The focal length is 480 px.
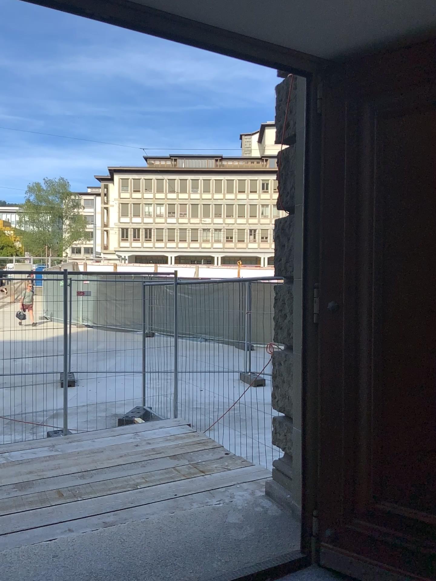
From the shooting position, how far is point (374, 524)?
2549 millimetres

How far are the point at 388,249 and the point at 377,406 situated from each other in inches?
32.7

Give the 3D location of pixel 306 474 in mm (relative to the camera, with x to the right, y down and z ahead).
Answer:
(536, 1139, 2891)

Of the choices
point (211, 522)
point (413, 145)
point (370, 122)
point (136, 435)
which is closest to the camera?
point (413, 145)

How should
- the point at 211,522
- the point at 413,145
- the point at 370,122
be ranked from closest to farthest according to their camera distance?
the point at 413,145, the point at 370,122, the point at 211,522

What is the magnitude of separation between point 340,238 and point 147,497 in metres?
2.40

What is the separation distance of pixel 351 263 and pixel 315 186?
492 millimetres

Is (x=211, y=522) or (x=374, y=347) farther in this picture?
(x=211, y=522)

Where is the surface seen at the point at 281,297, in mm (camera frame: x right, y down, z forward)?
(480, 98, 3592)

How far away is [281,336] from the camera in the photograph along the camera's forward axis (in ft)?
11.7

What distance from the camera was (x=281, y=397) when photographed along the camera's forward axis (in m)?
3.55

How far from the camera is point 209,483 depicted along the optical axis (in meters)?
3.89

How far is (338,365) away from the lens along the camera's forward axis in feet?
8.85

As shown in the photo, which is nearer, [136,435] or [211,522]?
[211,522]

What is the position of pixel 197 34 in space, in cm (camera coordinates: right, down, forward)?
(-10, -126, 244)

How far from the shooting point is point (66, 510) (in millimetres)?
3395

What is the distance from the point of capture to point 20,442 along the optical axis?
15.7 feet

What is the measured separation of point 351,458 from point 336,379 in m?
0.44

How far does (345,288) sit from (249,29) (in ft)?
4.72

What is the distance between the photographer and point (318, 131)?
275 centimetres

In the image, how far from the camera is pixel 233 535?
3.04 m

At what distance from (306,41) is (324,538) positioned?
2729mm

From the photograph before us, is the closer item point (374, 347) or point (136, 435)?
point (374, 347)
